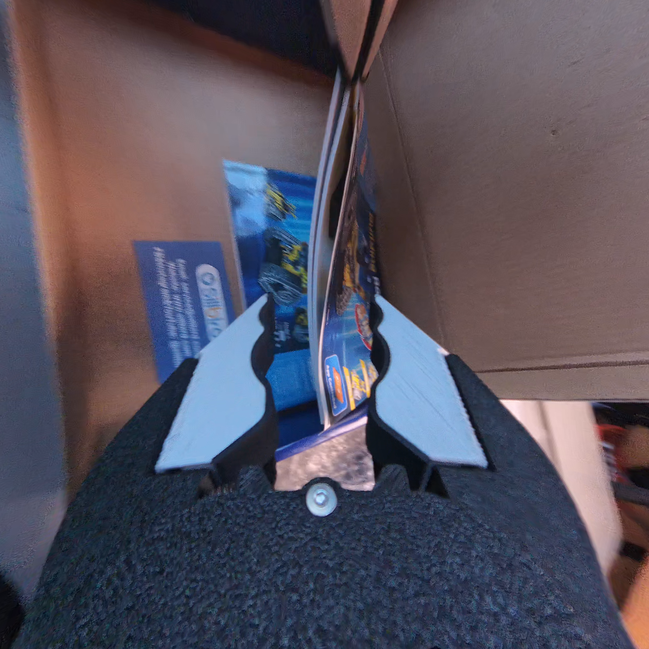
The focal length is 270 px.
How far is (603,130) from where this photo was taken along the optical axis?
13.8cm

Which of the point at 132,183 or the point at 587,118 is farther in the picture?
the point at 132,183

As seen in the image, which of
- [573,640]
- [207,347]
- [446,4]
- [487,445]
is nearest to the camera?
[573,640]

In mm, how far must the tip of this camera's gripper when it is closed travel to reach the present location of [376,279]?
90

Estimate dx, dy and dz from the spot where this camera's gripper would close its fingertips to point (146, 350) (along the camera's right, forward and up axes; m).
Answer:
(-0.106, 0.008, -0.030)

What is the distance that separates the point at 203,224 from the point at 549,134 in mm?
215

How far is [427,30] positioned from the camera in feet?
0.652

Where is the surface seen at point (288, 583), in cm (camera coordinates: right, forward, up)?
(-0.5, 4.2, -4.0)

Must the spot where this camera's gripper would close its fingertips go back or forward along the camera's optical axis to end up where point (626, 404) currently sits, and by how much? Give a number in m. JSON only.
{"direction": "forward", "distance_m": 1.450}

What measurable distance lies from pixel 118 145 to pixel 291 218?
11.7 cm

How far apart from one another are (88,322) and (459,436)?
7.27 inches

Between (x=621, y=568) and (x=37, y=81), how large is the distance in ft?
2.801

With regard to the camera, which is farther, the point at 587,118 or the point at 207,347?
the point at 587,118

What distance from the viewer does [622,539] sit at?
446 millimetres

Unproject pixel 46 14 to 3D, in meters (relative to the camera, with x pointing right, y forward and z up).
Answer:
(-0.167, 0.164, 0.186)

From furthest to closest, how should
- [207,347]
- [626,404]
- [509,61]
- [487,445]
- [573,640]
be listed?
[626,404] > [509,61] > [207,347] > [487,445] > [573,640]

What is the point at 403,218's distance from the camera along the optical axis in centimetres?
21.6

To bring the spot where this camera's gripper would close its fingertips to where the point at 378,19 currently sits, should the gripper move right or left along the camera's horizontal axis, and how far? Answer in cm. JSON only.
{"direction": "right", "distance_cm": 2.2}

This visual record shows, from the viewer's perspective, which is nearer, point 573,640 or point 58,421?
point 573,640

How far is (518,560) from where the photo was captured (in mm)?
44

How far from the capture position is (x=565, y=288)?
0.494 ft

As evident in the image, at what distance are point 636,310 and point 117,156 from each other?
0.989 feet

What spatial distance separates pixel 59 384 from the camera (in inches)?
5.53

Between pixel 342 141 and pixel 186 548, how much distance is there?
0.151m

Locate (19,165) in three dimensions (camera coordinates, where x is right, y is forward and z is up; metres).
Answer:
(-0.164, 0.147, 0.086)

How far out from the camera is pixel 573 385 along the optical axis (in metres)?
0.141

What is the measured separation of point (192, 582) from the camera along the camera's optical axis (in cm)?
4.2
